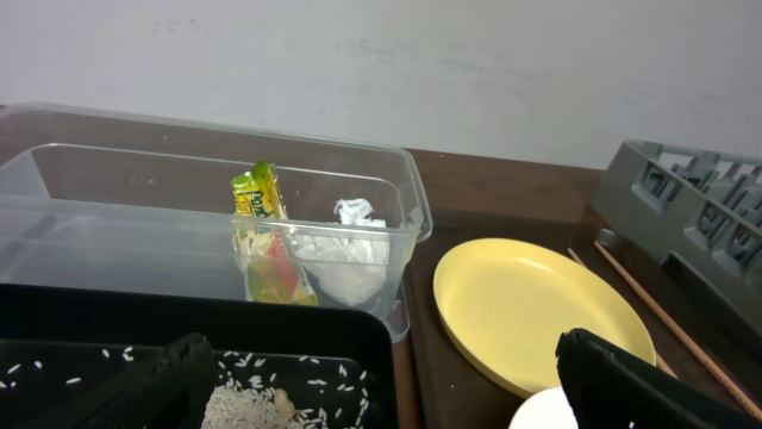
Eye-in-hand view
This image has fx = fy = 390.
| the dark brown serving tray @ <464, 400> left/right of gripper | right |
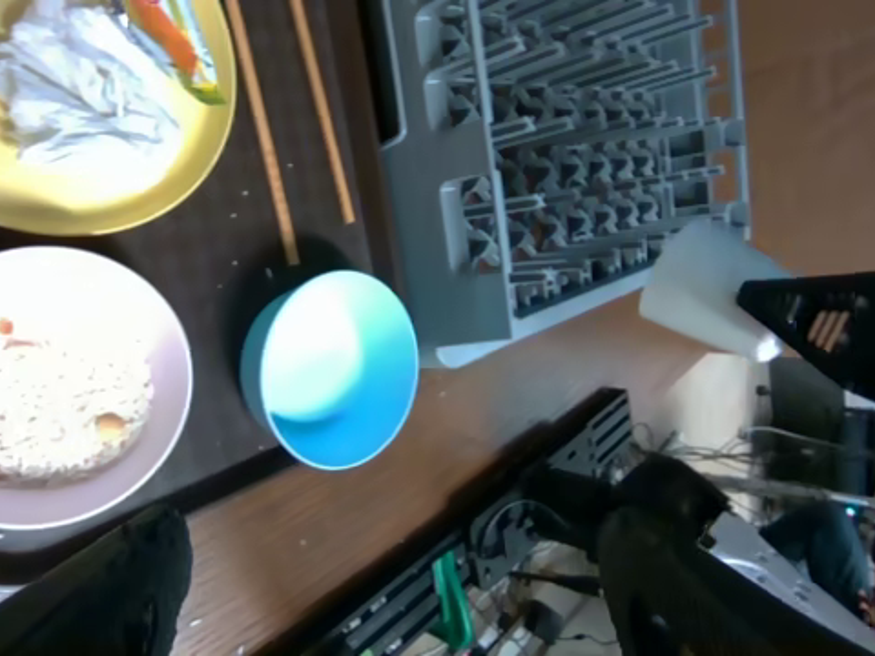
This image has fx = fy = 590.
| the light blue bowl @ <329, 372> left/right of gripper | left |
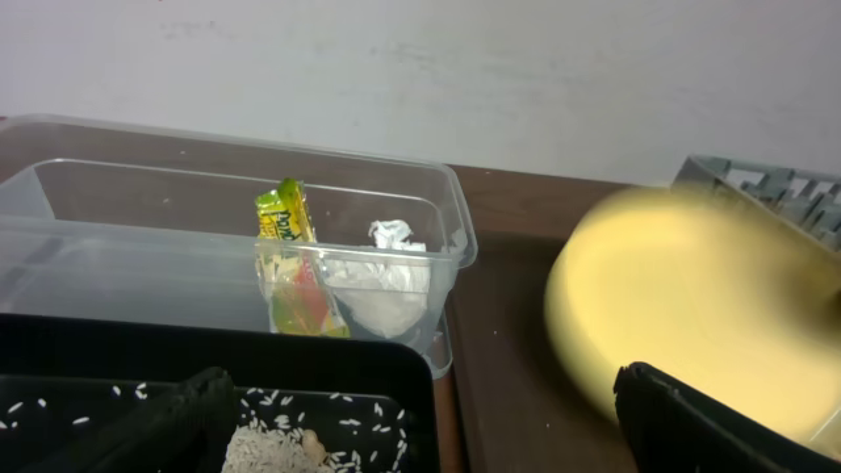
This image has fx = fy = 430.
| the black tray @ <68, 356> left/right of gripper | left |
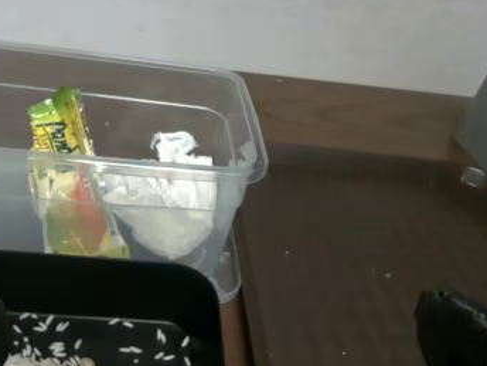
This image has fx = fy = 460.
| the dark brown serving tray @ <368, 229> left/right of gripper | right |
